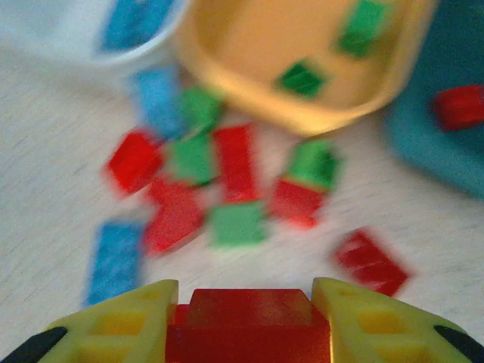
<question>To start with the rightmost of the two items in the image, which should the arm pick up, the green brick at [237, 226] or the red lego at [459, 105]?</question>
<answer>the red lego</answer>
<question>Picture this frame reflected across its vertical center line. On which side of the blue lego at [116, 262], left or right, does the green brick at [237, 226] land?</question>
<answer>left</answer>
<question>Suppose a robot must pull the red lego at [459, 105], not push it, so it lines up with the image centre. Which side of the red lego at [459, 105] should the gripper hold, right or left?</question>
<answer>left</answer>
